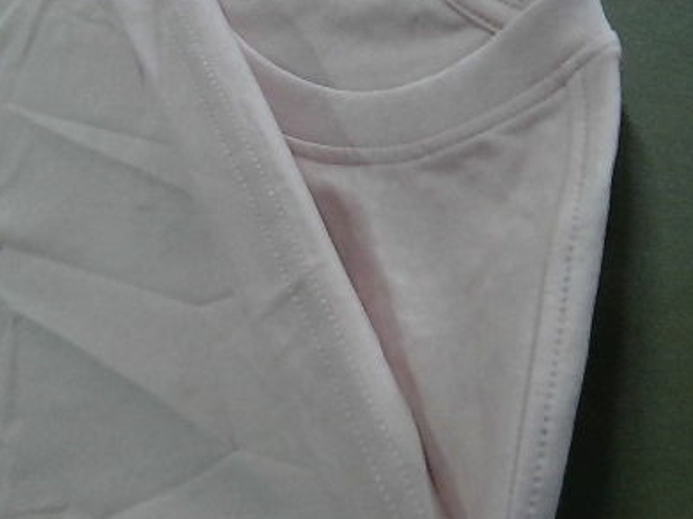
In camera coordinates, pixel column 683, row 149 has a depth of 191 millimetres.
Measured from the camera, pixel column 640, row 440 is 190 millimetres away.
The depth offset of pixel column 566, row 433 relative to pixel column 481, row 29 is -37 millimetres.
